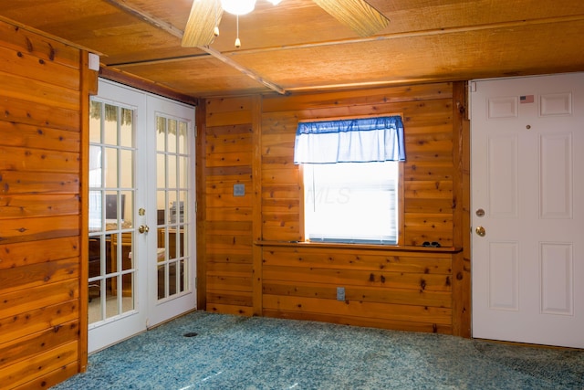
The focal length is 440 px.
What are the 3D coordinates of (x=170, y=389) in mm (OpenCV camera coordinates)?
(-749, 1195, 2734)

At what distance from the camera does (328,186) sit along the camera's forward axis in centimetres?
411

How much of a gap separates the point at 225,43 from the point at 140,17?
0.60 m

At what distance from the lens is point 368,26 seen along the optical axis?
1.82m

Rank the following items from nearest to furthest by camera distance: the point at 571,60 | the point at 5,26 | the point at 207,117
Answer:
the point at 5,26 → the point at 571,60 → the point at 207,117

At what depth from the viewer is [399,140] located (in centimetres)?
381

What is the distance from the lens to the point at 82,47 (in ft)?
9.55

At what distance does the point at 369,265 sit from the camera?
13.0 feet

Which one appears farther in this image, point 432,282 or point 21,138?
point 432,282

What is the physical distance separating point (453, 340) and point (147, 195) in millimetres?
2821

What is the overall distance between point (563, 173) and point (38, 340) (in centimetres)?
387

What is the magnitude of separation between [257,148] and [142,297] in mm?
1709

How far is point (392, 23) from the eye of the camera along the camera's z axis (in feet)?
8.20

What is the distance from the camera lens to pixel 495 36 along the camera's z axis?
2705mm

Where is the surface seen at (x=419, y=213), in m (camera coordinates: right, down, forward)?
(1.09, 0.16, 3.82)

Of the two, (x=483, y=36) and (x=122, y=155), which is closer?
(x=483, y=36)

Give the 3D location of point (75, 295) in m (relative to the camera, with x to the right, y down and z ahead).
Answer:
(-1.43, 0.66, 2.93)

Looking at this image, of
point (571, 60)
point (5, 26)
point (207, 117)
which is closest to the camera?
point (5, 26)

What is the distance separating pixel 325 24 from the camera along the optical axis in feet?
8.22

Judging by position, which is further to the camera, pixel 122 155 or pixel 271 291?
pixel 271 291

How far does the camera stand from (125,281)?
11.8ft

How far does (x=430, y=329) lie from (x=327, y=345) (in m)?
0.95

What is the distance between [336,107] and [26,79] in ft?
8.07
